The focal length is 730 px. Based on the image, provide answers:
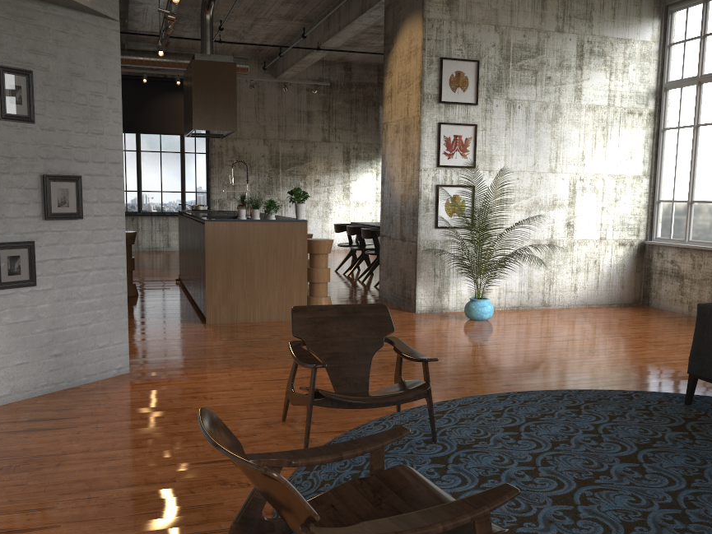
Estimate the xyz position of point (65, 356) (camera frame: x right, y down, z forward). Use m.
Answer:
(-2.31, 0.71, 5.83)

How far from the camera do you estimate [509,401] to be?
221 inches

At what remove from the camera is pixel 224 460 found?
4.31 metres

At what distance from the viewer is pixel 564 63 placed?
10168 millimetres

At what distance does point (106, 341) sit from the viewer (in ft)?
20.2

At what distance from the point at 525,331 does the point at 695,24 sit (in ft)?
16.6

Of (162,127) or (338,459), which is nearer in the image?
(338,459)

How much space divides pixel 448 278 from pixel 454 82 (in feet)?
8.53

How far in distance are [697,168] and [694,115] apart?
72cm

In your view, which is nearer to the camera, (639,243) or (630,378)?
(630,378)

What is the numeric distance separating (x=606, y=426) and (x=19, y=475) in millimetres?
3747

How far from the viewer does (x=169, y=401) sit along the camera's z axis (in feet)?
18.2

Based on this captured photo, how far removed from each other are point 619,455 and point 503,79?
21.7 ft

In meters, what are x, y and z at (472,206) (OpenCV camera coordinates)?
(1.48, -0.76, 9.24)

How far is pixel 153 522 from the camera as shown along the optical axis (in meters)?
3.48

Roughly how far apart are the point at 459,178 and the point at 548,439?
5.64 meters

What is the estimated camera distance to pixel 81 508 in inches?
143

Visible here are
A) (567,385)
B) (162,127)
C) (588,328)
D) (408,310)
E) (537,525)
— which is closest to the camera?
(537,525)

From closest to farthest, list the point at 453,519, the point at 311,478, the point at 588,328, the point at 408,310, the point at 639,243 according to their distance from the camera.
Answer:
the point at 453,519 < the point at 311,478 < the point at 588,328 < the point at 408,310 < the point at 639,243

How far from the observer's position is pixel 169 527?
11.3 ft

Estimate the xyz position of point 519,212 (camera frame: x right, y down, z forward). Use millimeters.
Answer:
(2292, -758, 10195)

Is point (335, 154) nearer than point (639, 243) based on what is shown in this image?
No

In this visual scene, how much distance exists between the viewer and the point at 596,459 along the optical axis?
438 cm
